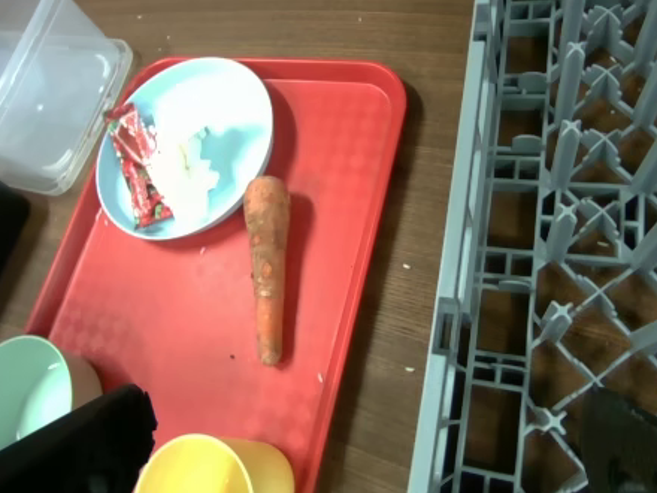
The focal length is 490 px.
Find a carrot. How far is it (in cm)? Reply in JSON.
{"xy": [266, 194], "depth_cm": 37.4}
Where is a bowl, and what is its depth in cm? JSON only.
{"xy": [30, 383], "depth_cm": 41.3}
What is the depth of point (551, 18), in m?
0.378
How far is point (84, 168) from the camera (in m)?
0.495
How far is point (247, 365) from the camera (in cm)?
37.0
